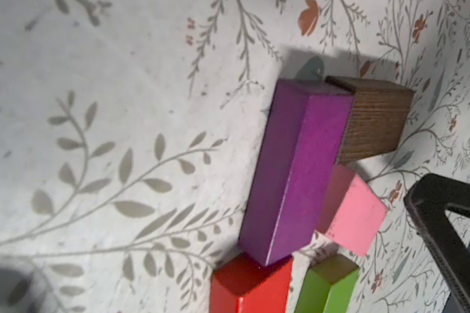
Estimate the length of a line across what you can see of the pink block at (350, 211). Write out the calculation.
True size ≈ 2.7 cm
Edges: (335, 242), (365, 182)
Apparent size = sqrt((365 - 335)^2 + (242 - 182)^2) = 67 px
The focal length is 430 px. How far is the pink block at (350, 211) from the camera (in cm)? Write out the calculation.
Distance from the camera = focal length * true size / apparent size = 430 * 2.7 / 67 = 17.3 cm
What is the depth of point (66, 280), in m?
0.100
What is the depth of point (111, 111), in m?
0.095
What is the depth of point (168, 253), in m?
0.125
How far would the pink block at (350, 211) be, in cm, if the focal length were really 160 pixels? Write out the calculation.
Distance from the camera = focal length * true size / apparent size = 160 * 2.7 / 67 = 6.4 cm
